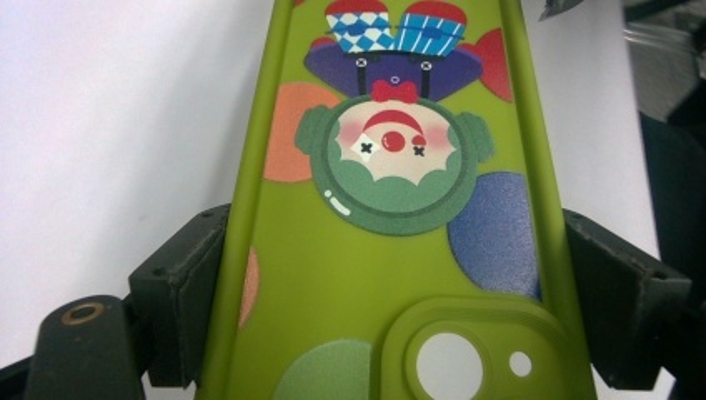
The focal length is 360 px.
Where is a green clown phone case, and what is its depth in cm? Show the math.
Pixel: (395, 295)
Endpoints: (233, 200), (556, 200)
Size in the image = 556 - 233 = 323 px
True size ≈ 6.8 cm
Depth = focal length × true size / size in the image = 360 × 6.8 / 323 = 7.6 cm
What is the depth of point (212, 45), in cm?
20.9
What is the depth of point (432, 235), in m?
0.073
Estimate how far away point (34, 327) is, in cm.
14.5
